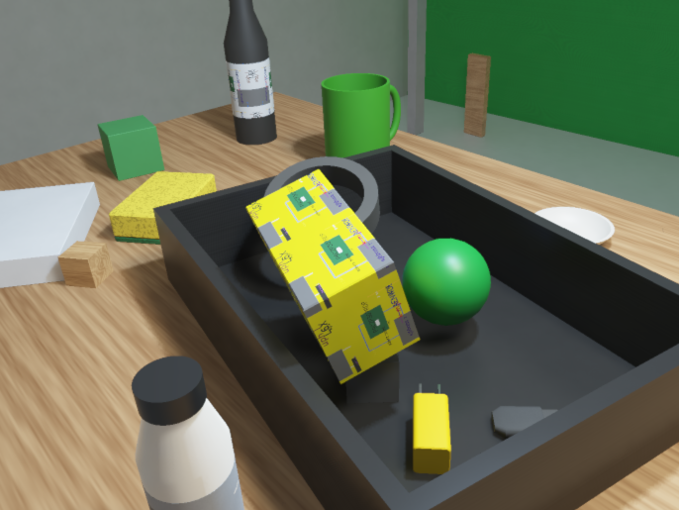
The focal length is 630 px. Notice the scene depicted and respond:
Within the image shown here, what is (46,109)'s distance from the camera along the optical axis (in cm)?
264.1

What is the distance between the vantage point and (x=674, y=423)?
379 mm

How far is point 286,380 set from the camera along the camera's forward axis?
355mm

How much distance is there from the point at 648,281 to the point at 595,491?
146 mm

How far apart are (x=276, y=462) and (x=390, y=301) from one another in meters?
0.128

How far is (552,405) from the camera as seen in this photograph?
1.391 ft

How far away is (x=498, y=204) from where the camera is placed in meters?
0.531

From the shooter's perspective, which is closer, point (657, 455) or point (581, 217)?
point (657, 455)

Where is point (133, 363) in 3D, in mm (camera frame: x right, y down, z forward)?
(-161, 85, 488)

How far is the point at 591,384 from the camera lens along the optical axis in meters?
0.440

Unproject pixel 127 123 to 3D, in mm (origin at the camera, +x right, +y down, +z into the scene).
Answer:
(-277, -172, 817)

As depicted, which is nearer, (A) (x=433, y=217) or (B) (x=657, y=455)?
(B) (x=657, y=455)

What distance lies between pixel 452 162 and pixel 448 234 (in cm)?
22.9

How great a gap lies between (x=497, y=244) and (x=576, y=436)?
0.823ft

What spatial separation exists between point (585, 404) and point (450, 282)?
0.144 metres

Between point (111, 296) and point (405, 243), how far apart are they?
284 millimetres

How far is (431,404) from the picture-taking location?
15.70 inches

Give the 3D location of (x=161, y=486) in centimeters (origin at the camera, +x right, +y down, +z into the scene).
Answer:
(-7.8, 10.1, 27.4)

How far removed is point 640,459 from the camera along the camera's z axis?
1.233 feet

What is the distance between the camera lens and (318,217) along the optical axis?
40.2cm
